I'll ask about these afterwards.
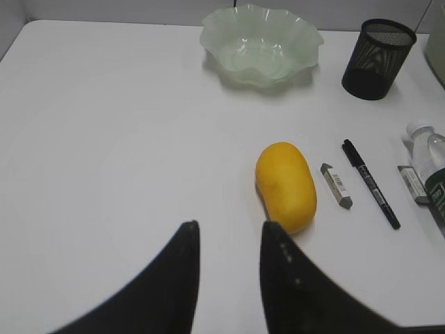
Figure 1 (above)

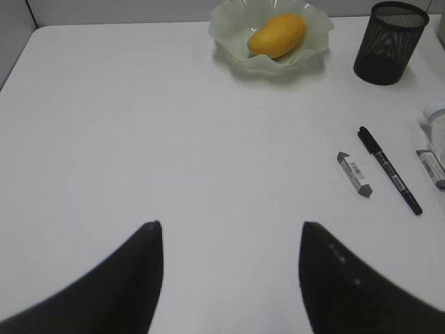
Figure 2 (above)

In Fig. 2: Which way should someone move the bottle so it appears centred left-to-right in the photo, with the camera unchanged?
left
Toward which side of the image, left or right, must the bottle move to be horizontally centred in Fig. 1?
left
